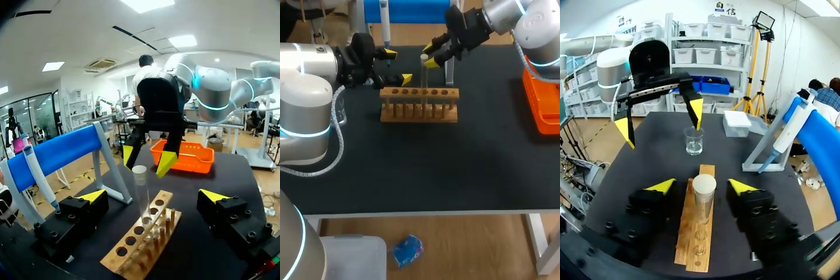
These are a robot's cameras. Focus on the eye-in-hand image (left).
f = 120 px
Of the rack seen at (141, 239) and the surface at (72, 81), nearest the camera position is the rack seen at (141, 239).
When the surface at (157, 126) and the surface at (185, 226) are compared by distance to the camera, the closer is the surface at (157, 126).
Measured point to point, the rack seen at (141, 239) and the surface at (70, 72) are 5013 millimetres apart.
